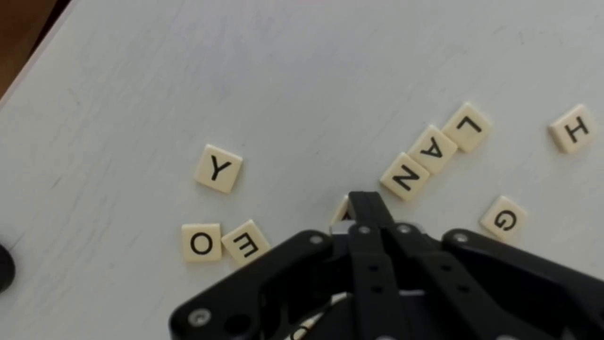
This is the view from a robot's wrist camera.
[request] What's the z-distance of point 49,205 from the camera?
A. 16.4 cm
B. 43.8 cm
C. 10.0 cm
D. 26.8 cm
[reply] A.
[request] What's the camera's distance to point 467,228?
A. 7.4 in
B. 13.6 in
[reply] A.
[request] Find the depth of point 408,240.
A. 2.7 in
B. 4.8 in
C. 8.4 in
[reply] B.
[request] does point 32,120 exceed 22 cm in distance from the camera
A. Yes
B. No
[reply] B.
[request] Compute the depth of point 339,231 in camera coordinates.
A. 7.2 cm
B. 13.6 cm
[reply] B.
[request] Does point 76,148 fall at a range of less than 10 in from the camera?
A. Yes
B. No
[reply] A.
